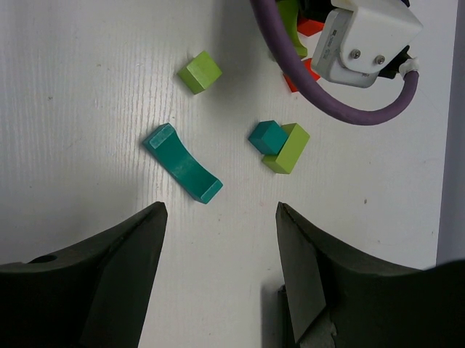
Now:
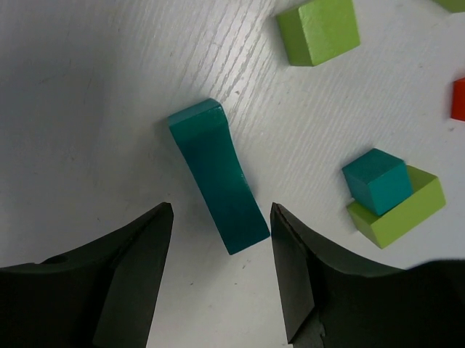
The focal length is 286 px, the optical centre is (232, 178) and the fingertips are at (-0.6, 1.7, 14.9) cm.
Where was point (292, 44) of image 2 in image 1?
[191, 84]
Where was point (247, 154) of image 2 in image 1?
[192, 148]
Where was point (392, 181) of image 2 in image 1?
[274, 133]
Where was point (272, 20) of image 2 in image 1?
[176, 76]
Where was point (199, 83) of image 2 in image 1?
[151, 119]
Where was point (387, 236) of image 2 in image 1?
[289, 165]
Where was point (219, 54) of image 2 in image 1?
[156, 101]
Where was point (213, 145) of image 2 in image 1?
[172, 145]
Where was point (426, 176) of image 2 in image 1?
[291, 125]
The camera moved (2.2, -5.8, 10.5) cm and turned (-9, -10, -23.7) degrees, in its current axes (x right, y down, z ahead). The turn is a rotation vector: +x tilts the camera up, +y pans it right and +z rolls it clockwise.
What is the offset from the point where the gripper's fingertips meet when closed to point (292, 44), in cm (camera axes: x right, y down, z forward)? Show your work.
Same point in image 1: (191, 84)
Lens distortion: small
Corrected for the turn = (191, 84) rotated by (9, 10, 23.7) degrees = (293, 33)
Disparity in y = 33 - 44 = -11 px
Pixels from centre = 33 - 178 = -145 px
Depth = (focal length * move down - pixels from centre * move ahead) / disparity = (286 * (-5.8) - (-145) * 10.5) / (-11) = (-1658.8 - (-1522.5)) / (-11) = -136.3 / (-11) = 12.4 cm
Right of the camera = (x - centre x) * depth / focal length = (292 - 232) * 12.4 / 286 = 2.6 cm
Down from the camera = (y - centre y) * depth / focal length = (44 - 178) * 12.4 / 286 = -5.8 cm
From the fingertips = (right, down, depth) - fingertips = (2.6, -5.8, 12.4) - (-0.6, 1.7, 14.9) = (3.2, -7.5, -2.5) cm
Would the fingertips close on that exact spot? no
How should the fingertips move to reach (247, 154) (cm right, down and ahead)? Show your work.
Same point in image 1: (192, 148)
Lens distortion: small
Corrected for the turn = (192, 148) rotated by (9, 10, 23.7) degrees = (266, 99)
Disparity in y = 99 - 154 = -55 px
Pixels from centre = 99 - 178 = -79 px
Depth = (focal length * move down - pixels from centre * move ahead) / disparity = (286 * (-5.8) - (-79) * 10.5) / (-55) = (-1658.8 - (-829.5)) / (-55) = -829.3 / (-55) = 15.1 cm
Right of the camera = (x - centre x) * depth / focal length = (247 - 232) * 15.1 / 286 = 0.8 cm
Down from the camera = (y - centre y) * depth / focal length = (154 - 178) * 15.1 / 286 = -1.3 cm
From the fingertips = (right, down, depth) - fingertips = (0.8, -1.3, 15.1) - (-0.6, 1.7, 14.9) = (1.4, -3.0, 0.2) cm
Would the fingertips close on that exact spot? no
